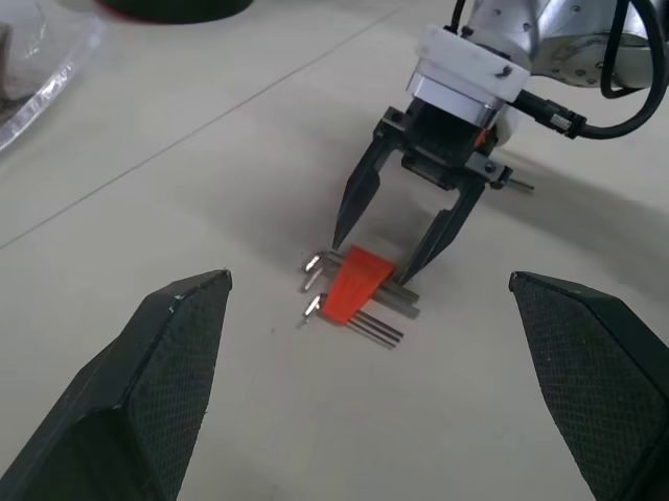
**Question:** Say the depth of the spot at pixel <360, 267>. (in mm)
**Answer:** It's about 240 mm away.

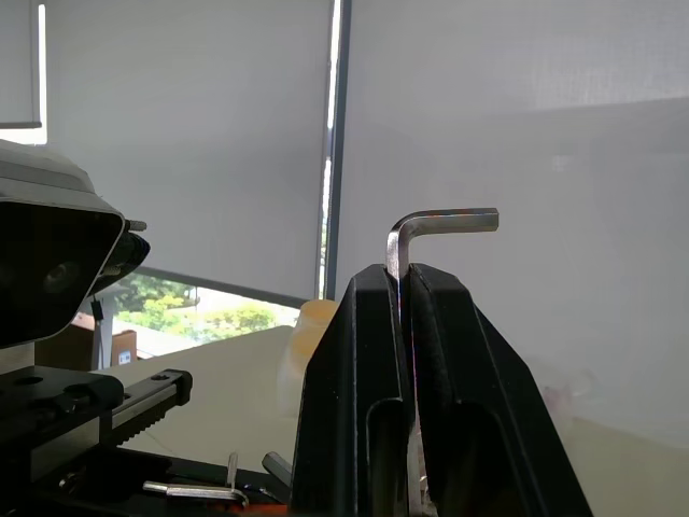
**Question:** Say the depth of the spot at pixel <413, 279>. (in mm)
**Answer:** It's about 87 mm away.

